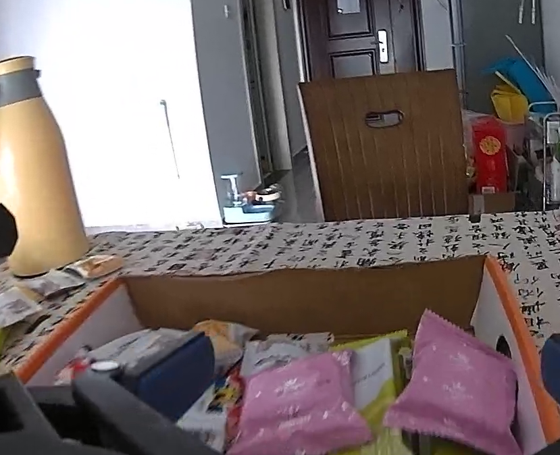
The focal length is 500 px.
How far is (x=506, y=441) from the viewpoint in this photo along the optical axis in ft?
0.720

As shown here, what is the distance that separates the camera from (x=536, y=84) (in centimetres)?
228.9

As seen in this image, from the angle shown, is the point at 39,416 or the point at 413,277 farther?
the point at 413,277

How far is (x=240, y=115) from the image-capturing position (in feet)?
11.127

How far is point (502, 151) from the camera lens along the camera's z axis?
180.7 centimetres

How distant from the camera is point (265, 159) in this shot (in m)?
3.877

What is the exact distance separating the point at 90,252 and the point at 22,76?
283 millimetres

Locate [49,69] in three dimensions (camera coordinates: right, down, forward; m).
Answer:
(-1.584, -1.022, 3.003)

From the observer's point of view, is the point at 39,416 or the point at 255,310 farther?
the point at 255,310

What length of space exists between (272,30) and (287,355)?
3.971 meters

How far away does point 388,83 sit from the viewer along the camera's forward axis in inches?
46.69

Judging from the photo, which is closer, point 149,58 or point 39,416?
point 39,416

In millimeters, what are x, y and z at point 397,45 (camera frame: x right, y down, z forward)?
(1063, -1724, 4435)

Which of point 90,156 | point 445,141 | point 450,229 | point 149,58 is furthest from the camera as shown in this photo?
point 90,156

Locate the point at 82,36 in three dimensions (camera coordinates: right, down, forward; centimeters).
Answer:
(-129.6, -117.6, 285.5)

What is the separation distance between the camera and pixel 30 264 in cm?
68.1

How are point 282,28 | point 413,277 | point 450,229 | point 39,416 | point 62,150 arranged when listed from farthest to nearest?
point 282,28
point 62,150
point 450,229
point 413,277
point 39,416

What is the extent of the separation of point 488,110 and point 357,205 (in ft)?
6.236

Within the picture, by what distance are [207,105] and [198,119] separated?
0.111m

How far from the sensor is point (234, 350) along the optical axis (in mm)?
359

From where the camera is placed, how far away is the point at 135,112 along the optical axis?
2920 millimetres

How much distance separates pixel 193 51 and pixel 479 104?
1714 millimetres

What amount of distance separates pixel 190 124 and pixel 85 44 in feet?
3.007
